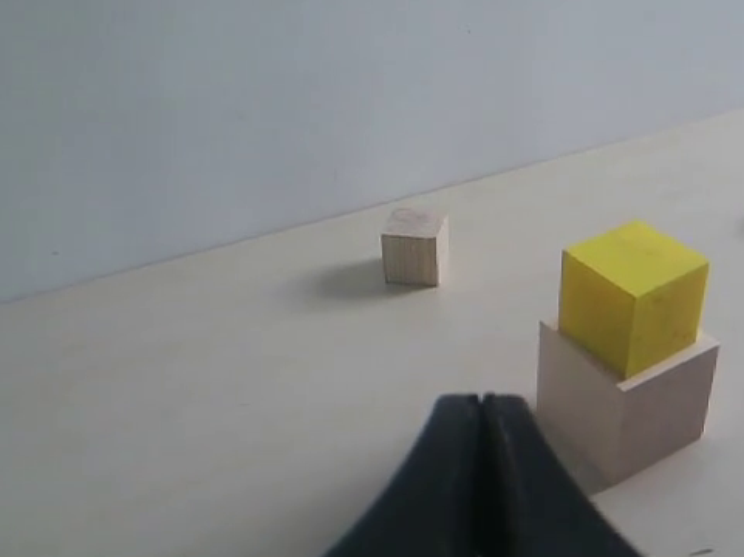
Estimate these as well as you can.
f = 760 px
Prompt: Could you estimate how far the yellow cube at [631, 294] is from the camera? Report lengths in meters.
Response: About 0.410 m.

Prompt: How wide does the smaller pale wood cube at [415, 232] measure? Report lengths in meters.
Response: About 0.056 m.

Prompt: Find the distance between the smaller pale wood cube at [415, 232] and the camera. Report lengths in meters.
Response: About 0.648 m.

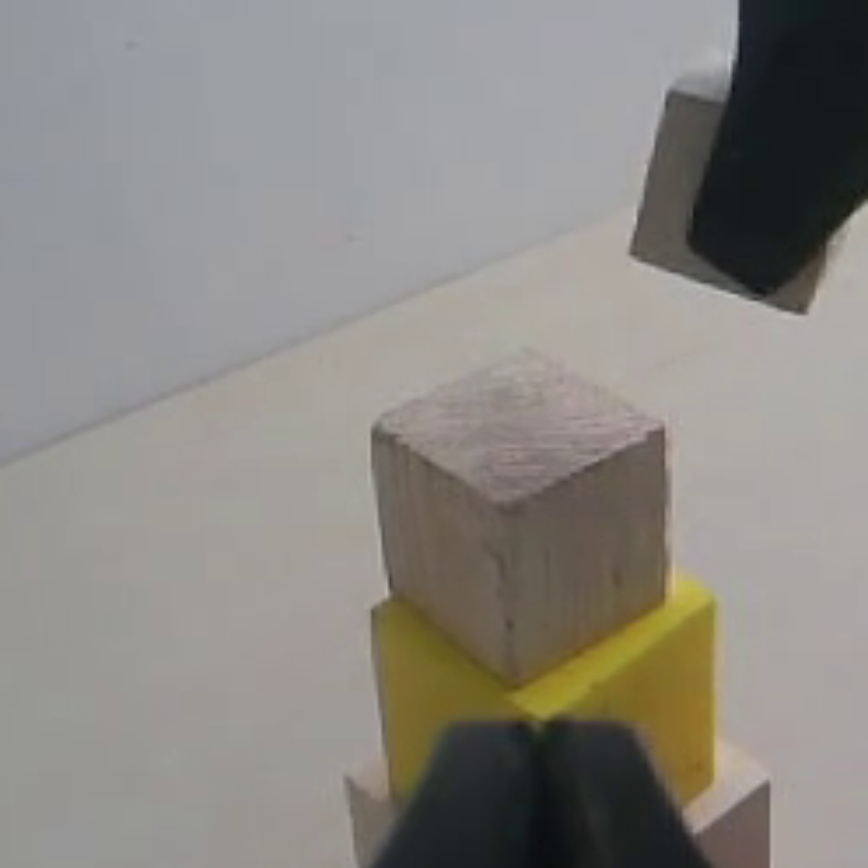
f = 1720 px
Prompt: Could you estimate how far the largest pale wood cube at [516, 477] is from the camera? Report lengths in meters.
Response: About 0.371 m.

Prompt: How wide does the largest pale wood cube at [516, 477] measure? Report lengths in meters.
Response: About 0.073 m.

Prompt: Find the distance between the smaller pale wood cube at [733, 820] and the camera. Report lengths in meters.
Response: About 0.441 m.

